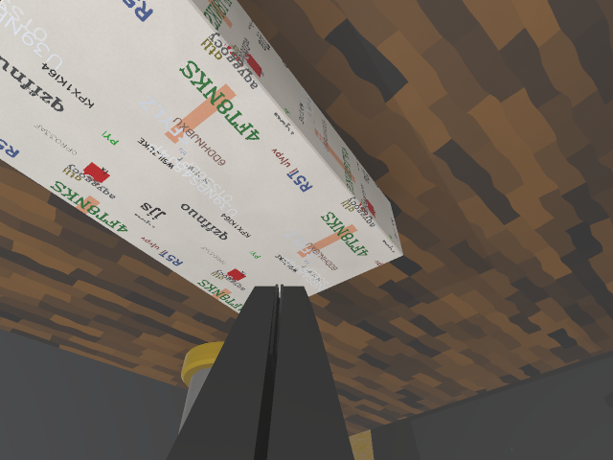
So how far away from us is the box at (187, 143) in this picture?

about 15.6 cm

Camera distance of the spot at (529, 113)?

about 19.6 cm

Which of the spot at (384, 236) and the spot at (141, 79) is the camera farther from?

the spot at (384, 236)

